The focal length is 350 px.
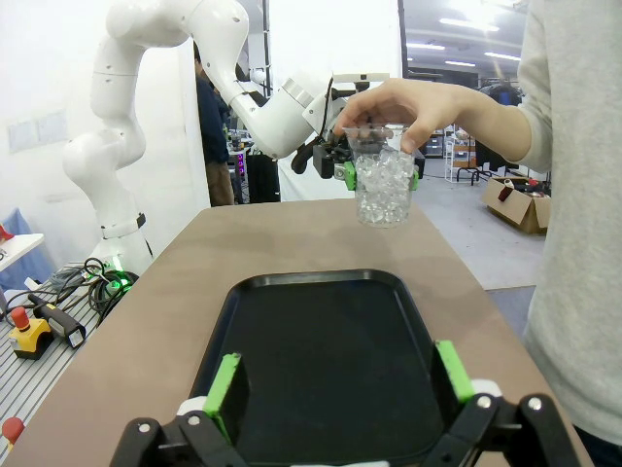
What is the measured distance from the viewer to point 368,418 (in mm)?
290

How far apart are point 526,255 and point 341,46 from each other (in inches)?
81.53

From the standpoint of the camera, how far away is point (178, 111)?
5.632 feet

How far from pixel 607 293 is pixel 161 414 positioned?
1.466 ft

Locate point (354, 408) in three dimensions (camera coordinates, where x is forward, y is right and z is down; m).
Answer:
(0.304, 0.047, 0.151)

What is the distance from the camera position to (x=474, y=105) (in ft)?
1.122

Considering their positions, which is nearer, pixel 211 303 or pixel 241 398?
pixel 241 398

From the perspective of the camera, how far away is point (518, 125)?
0.353 m

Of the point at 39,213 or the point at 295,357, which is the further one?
the point at 39,213

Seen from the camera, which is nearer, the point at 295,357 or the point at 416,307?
the point at 295,357

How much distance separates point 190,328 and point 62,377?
188mm

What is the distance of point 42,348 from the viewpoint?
57.3 cm

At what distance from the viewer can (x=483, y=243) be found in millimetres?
2664

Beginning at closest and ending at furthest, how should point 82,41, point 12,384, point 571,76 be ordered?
point 571,76
point 12,384
point 82,41

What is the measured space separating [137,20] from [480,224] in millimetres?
3187

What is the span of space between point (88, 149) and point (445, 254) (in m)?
0.737

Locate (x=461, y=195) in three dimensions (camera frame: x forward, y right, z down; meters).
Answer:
(3.838, 1.839, -0.584)

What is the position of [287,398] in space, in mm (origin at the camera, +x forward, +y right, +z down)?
(322, -16, 148)

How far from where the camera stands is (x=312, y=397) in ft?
1.055

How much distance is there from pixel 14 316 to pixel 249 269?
513 millimetres

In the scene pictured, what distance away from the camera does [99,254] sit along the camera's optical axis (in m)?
0.787

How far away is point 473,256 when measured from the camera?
8.099 ft

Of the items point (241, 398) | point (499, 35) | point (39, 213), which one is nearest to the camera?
point (241, 398)
